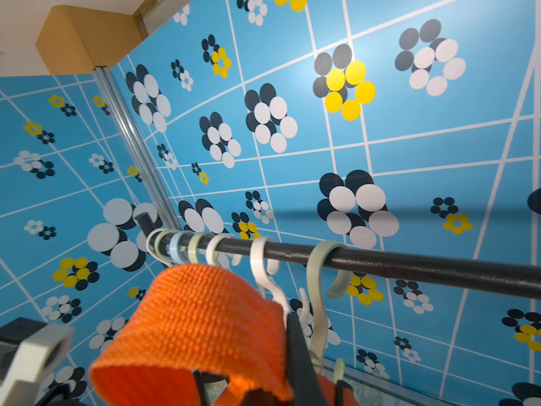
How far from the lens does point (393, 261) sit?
152 mm

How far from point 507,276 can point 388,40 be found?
33.3 cm

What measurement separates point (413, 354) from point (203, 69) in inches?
31.16

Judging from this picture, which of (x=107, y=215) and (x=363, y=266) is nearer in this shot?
(x=363, y=266)

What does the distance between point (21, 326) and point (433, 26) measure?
0.539 metres

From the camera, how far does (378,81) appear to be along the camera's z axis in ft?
1.149

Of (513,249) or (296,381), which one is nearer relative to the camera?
(296,381)

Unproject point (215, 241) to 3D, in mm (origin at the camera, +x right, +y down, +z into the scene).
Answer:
(-61, 39, 254)

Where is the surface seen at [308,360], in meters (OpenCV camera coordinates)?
(0.012, 0.044, 0.069)

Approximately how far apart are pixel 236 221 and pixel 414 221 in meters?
0.441

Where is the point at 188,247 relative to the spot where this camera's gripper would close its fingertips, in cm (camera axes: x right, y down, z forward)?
(-10.1, 0.1, 18.0)

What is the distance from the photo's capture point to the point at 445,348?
0.488 m

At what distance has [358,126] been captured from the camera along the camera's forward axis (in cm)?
39.2

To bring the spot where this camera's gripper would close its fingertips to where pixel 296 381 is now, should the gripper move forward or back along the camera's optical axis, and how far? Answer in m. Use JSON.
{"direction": "back", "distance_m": 0.034}

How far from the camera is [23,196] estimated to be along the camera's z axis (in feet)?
1.816

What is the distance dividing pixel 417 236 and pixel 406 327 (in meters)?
0.235

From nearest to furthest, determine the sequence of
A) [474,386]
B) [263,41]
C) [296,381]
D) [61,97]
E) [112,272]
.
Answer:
[296,381] < [263,41] < [474,386] < [61,97] < [112,272]

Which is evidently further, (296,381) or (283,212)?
(283,212)

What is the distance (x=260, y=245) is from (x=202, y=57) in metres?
0.466

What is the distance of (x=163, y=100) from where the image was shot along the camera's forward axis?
24.27 inches

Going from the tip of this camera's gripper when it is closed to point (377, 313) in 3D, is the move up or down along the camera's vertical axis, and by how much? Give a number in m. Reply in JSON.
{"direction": "down", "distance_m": 0.198}

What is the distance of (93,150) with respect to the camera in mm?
661

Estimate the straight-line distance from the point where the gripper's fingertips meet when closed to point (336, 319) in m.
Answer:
0.610

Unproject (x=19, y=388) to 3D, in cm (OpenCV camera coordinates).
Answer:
(-19.6, 13.5, 18.2)

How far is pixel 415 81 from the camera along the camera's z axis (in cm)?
32.7

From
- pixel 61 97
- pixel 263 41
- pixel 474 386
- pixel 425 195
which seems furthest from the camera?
pixel 61 97

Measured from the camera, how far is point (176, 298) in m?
0.074
